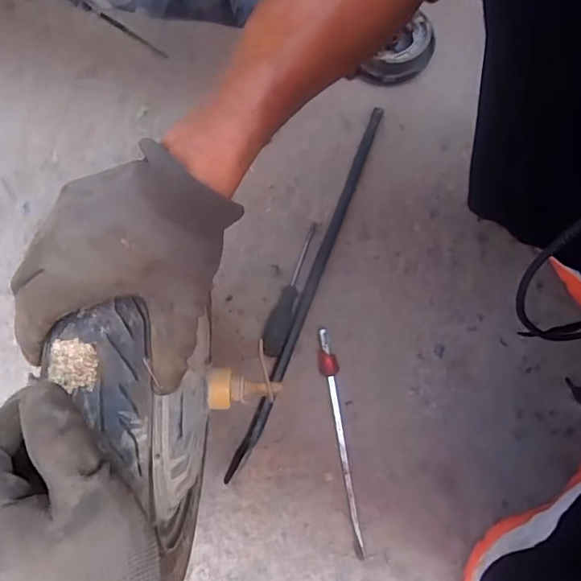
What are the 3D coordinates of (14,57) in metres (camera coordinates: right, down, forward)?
(-0.404, -0.342, 0.703)

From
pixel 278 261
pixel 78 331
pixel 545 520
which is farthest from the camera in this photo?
pixel 278 261

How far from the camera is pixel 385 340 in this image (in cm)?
62.6

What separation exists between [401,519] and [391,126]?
20.88 inches

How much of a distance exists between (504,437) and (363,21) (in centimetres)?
52.5

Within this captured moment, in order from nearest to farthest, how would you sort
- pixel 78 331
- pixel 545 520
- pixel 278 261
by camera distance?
pixel 78 331 < pixel 545 520 < pixel 278 261

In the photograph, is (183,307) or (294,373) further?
(294,373)

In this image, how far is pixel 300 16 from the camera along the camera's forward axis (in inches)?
11.31

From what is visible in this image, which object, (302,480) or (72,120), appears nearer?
(302,480)

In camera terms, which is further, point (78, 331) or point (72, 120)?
point (72, 120)

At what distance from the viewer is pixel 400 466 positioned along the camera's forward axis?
1.957 feet

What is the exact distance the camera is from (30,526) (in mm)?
208

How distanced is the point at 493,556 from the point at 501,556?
0.011 meters

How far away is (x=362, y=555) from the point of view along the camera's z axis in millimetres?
569

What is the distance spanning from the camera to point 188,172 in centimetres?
27.7

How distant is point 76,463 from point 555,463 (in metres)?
0.601

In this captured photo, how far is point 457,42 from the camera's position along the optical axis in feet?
2.240

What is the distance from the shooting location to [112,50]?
70.0 cm

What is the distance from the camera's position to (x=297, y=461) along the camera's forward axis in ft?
1.952

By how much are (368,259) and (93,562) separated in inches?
20.11

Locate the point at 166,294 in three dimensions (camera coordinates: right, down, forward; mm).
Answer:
(-71, 3, 273)

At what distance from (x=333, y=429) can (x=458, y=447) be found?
0.159m

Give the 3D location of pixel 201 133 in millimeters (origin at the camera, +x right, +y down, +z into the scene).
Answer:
(-53, -93, 283)
